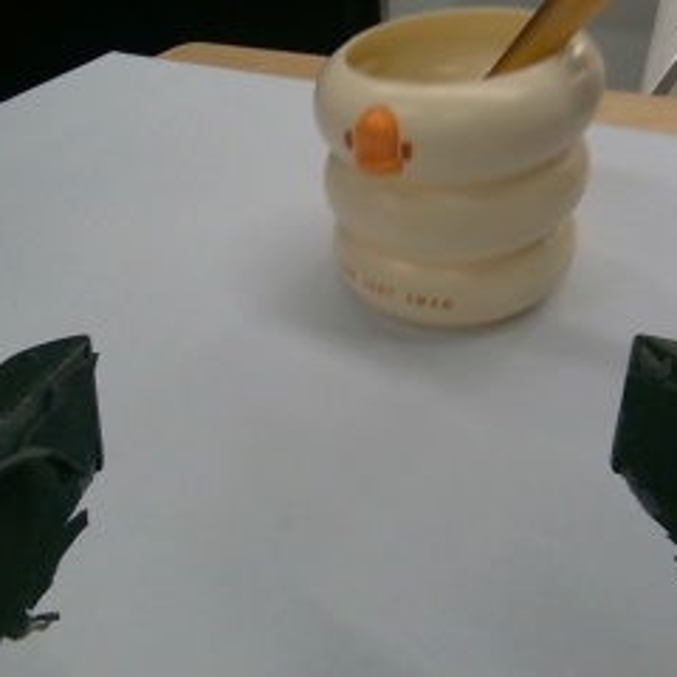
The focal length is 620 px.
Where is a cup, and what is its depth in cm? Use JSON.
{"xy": [458, 162], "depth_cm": 19.6}
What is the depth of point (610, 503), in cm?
18.7
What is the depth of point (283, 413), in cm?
23.4
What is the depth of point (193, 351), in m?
0.27
